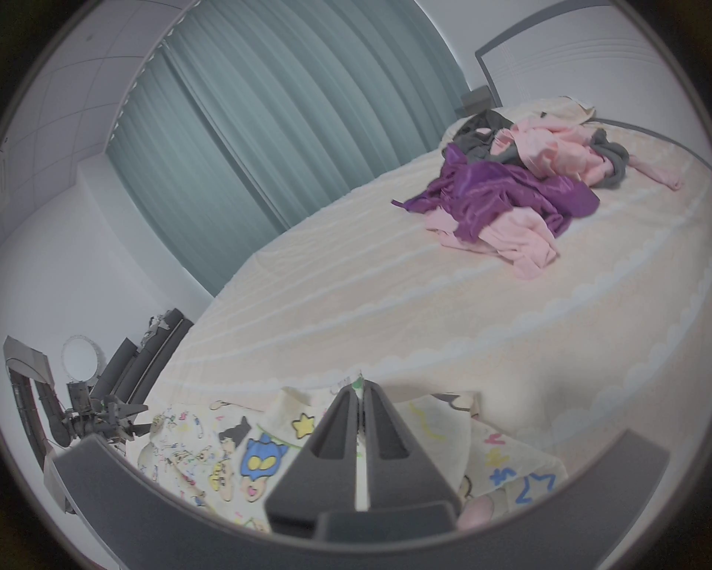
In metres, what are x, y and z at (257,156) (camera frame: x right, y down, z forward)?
(-0.739, -0.965, 1.190)

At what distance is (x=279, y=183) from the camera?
1.32 meters

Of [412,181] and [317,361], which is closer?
[317,361]

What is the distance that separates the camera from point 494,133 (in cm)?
24.6

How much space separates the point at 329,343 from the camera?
0.21 metres

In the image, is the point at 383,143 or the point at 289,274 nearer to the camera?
the point at 289,274

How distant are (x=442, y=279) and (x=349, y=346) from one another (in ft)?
0.39

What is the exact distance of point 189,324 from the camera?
175.2 cm

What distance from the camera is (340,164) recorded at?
1222mm

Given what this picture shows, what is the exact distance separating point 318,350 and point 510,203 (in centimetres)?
24.9

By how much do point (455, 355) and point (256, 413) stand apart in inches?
8.25

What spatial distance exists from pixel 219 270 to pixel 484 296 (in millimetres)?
2334

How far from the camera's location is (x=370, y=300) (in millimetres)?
229

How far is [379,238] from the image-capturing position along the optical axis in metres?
0.35

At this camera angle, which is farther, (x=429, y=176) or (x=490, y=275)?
(x=429, y=176)

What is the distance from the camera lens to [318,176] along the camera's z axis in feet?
4.19

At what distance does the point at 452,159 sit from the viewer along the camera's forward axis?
0.826ft

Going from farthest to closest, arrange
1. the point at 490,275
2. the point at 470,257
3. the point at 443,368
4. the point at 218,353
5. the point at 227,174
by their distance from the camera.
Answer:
the point at 227,174 > the point at 218,353 > the point at 470,257 > the point at 490,275 > the point at 443,368

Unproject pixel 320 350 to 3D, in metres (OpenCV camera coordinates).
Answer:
(-0.039, 0.073, 0.205)

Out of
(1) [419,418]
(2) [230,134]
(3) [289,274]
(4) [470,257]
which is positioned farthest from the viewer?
(2) [230,134]

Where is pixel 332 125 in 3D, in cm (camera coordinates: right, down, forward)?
(-15.9, -106.8, 106.4)

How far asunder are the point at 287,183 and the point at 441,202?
1396mm

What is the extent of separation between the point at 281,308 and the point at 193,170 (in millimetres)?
1855
